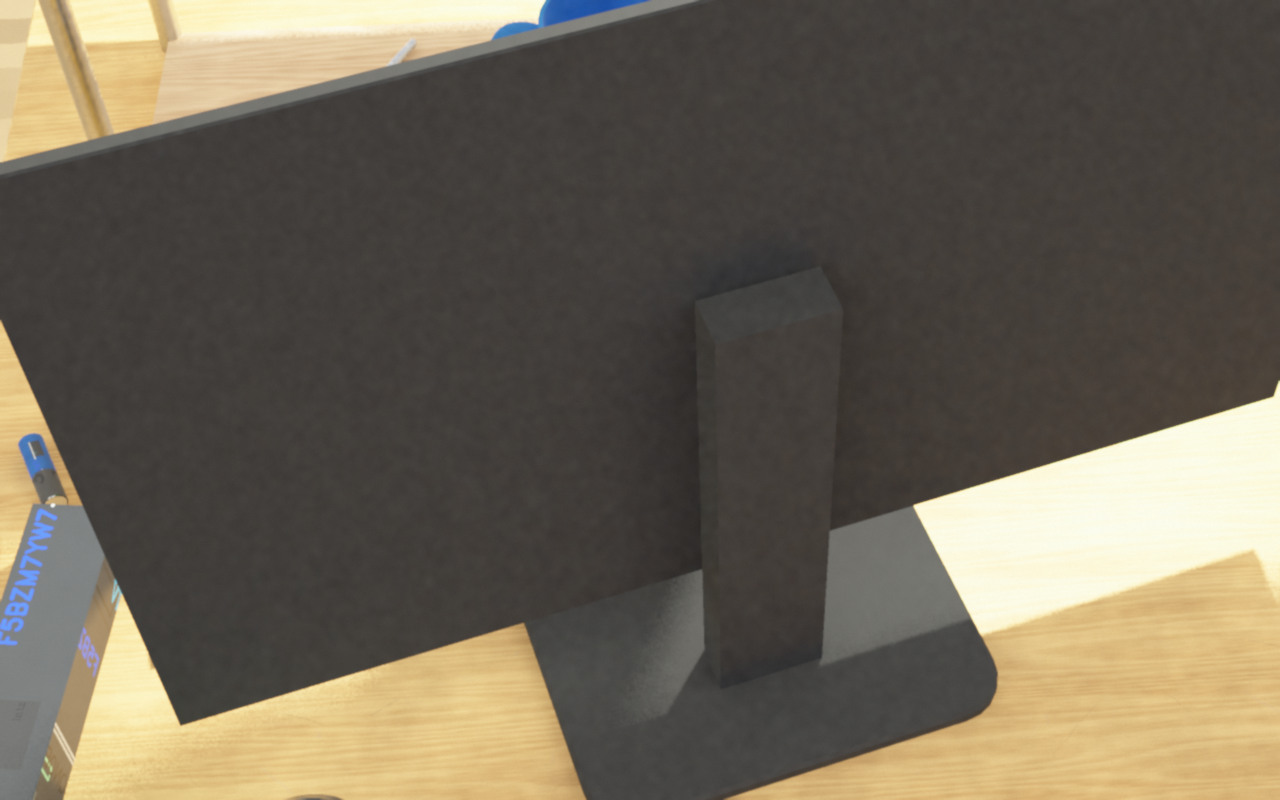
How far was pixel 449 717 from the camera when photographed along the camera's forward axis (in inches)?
39.84

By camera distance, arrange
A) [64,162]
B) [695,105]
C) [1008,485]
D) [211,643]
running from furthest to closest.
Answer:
[1008,485] > [211,643] > [695,105] > [64,162]

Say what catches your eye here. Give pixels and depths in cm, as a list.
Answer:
- battery [42,470]: 110.4 cm

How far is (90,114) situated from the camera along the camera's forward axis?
1.141 metres

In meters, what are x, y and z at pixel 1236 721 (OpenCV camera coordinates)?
(0.299, 0.161, 0.993)

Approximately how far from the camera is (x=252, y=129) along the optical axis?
2.197 feet

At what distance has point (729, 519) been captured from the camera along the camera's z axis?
89.1cm

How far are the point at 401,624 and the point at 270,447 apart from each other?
0.505 feet

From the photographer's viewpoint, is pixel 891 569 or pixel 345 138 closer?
pixel 345 138

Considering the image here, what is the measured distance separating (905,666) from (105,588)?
1.375 ft

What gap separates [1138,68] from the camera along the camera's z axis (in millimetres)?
792

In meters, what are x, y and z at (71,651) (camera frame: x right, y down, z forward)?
(-0.287, 0.127, 1.001)

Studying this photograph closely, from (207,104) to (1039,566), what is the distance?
24.29 inches

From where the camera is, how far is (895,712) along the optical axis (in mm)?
992

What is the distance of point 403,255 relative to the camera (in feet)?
2.420

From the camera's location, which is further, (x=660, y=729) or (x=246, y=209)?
(x=660, y=729)

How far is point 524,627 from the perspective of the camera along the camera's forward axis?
1044 mm

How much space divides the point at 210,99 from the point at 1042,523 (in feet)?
1.990
